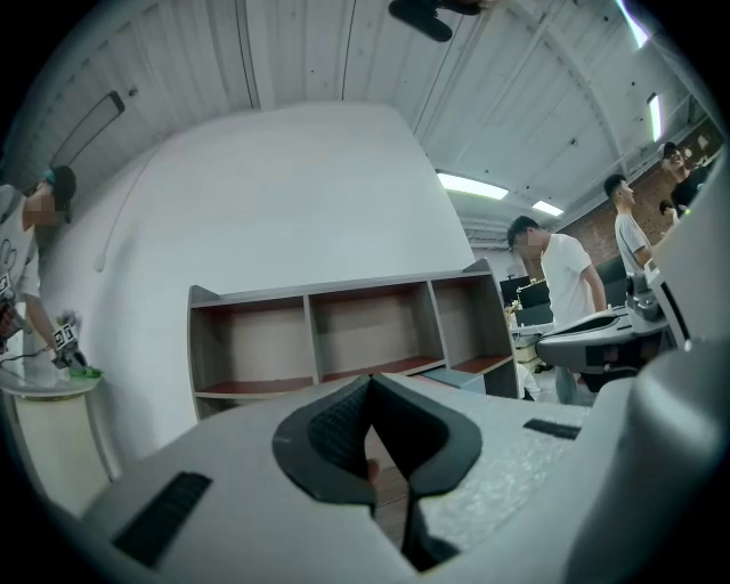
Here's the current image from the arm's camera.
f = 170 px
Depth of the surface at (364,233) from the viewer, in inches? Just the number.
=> 25.8
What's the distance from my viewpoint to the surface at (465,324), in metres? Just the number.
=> 0.607
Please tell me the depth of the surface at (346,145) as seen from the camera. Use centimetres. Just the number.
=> 83.7
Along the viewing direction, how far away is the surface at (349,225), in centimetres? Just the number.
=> 65.7
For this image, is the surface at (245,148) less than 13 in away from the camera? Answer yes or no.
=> No
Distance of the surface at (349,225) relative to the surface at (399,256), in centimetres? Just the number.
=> 23.4
